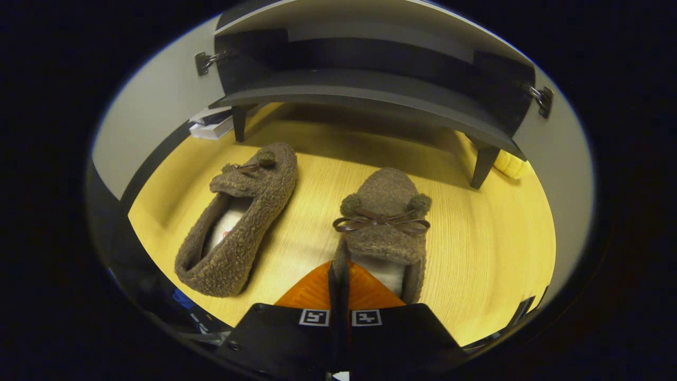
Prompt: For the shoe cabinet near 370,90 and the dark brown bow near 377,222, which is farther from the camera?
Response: The shoe cabinet.

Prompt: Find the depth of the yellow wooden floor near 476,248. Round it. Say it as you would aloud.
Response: Seventeen centimetres.

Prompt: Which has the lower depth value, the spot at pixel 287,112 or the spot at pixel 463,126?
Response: The spot at pixel 463,126.

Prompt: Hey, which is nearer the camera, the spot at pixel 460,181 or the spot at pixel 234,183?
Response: The spot at pixel 234,183.

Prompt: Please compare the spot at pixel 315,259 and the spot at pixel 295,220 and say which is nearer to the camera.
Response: The spot at pixel 315,259.

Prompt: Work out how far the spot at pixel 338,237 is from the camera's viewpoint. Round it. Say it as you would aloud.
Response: Eighteen centimetres.

